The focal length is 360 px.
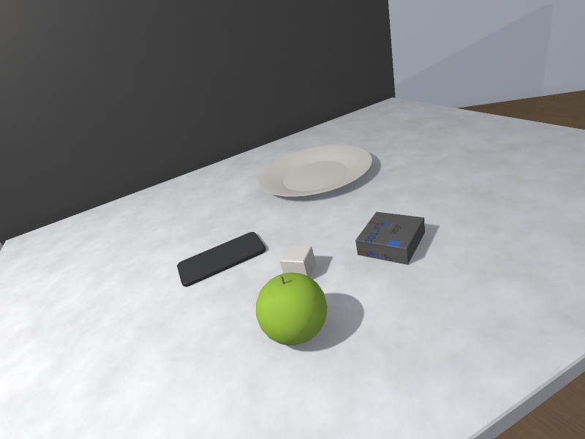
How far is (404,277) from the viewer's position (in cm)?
46.9

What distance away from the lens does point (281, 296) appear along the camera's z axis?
15.06 inches

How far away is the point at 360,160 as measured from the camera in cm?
77.6

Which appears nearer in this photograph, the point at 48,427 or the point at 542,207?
the point at 48,427

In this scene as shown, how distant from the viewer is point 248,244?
0.604 m

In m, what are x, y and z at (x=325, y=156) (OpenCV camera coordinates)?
(0.079, -0.150, 0.855)

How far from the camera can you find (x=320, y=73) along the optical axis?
1045 millimetres

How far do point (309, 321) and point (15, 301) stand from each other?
56.1cm

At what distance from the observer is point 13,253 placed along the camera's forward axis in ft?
2.630

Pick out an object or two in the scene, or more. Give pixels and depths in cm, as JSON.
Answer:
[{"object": "box", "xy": [390, 237], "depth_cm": 50.1}, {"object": "phone", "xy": [219, 258], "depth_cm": 58.7}, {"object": "cube", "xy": [298, 260], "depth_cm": 49.0}, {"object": "plate", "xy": [314, 170], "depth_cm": 81.0}]

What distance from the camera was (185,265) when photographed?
1.947 ft

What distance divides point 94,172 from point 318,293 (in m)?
0.750

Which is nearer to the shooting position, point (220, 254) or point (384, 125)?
point (220, 254)

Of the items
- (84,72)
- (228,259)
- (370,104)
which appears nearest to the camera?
(228,259)

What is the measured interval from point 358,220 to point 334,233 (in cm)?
4.9

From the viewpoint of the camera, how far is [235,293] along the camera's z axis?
51.7 centimetres

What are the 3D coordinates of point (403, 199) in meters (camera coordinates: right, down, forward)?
(0.194, -0.035, 0.633)

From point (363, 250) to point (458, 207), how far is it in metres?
0.184
